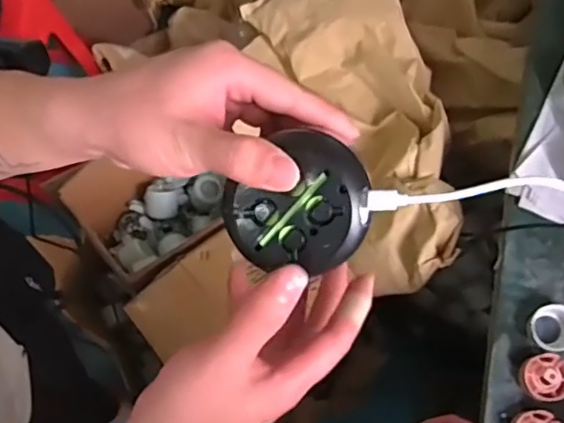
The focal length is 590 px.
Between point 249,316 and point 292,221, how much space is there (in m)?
0.05

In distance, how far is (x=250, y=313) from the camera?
28.3cm

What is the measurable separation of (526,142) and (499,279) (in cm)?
17.7

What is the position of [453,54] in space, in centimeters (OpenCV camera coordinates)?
(26.5, -23.8, 97.8)

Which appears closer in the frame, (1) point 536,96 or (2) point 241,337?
(2) point 241,337

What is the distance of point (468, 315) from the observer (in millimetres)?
1111

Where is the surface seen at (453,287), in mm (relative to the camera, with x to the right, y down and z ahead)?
(341, 156, 1185)

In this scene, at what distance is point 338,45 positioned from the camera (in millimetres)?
1003

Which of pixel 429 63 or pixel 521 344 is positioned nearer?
pixel 521 344

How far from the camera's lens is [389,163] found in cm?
96.9

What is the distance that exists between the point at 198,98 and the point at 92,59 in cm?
112.3

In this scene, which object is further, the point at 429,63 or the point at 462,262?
the point at 462,262

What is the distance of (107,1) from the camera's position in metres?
1.45

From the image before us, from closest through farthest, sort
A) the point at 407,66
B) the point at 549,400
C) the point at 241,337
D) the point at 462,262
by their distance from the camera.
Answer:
the point at 241,337
the point at 549,400
the point at 407,66
the point at 462,262

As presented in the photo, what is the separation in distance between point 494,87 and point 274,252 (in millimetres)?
735

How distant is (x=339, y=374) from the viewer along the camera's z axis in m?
1.08

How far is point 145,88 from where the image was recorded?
294 millimetres

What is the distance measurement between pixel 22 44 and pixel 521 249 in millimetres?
619

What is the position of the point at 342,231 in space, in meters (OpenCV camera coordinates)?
(0.030, 0.011, 0.297)

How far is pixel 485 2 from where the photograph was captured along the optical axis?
101.0cm

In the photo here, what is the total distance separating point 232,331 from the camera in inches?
11.07

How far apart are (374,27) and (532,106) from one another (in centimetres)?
28.6

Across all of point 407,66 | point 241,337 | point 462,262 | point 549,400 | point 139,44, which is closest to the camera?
point 241,337
